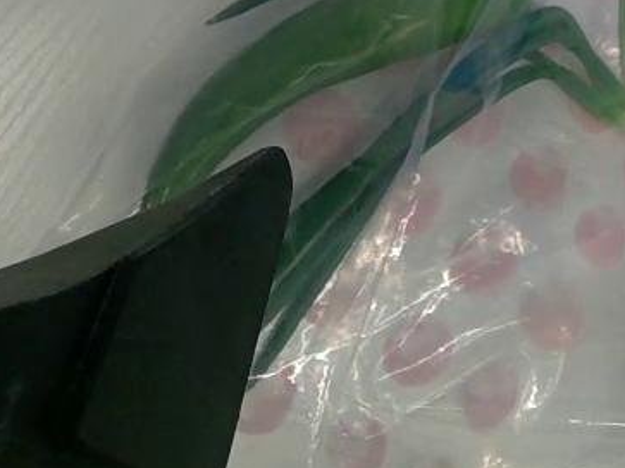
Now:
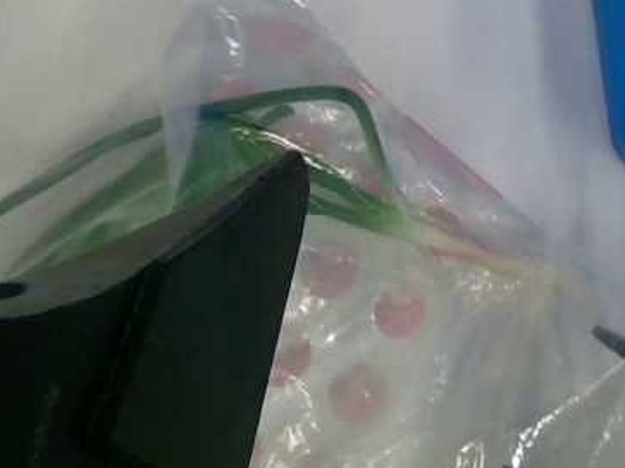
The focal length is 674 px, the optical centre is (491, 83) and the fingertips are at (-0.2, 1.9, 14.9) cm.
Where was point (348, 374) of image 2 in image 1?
[540, 293]
